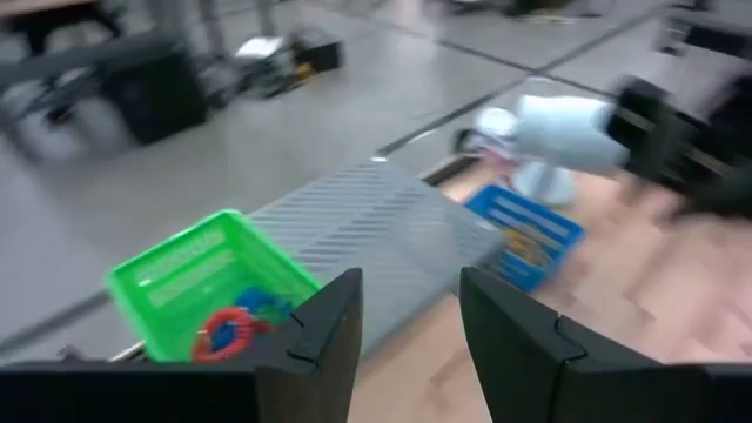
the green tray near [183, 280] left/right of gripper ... left
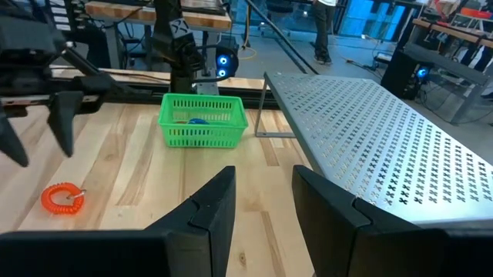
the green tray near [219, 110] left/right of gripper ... left
